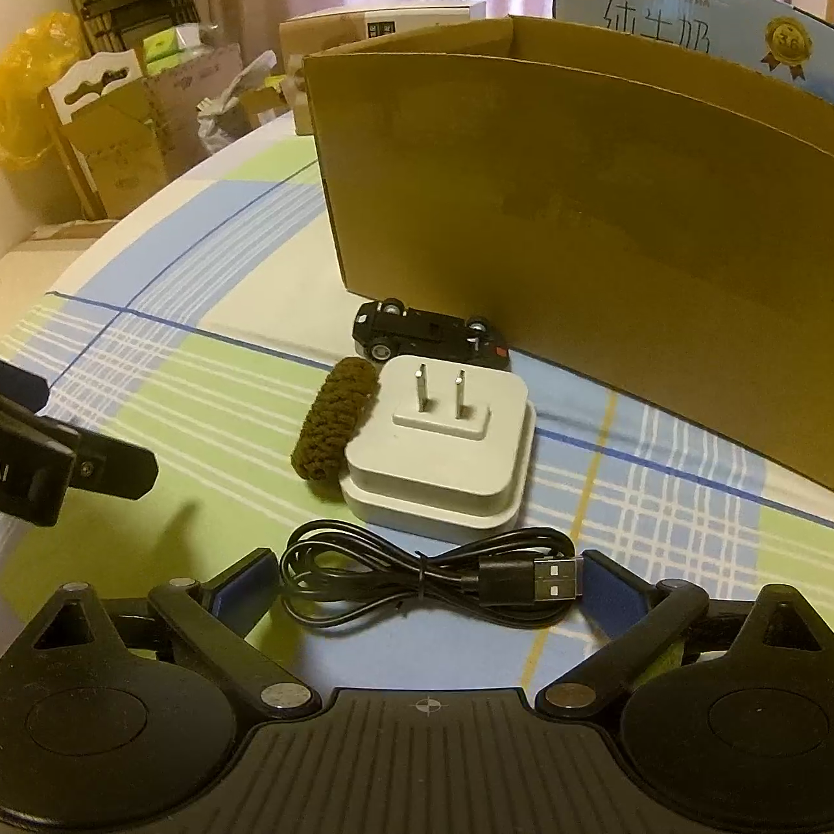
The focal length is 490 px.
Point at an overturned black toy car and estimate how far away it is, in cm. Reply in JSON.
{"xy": [428, 332], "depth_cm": 19.5}
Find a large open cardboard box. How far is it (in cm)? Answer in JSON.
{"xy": [623, 237], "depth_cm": 14.1}
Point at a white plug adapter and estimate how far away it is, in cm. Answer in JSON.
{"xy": [439, 445], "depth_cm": 15.4}
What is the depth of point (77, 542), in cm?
16.2
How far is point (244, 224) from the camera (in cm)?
30.2
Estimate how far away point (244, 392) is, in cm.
20.7
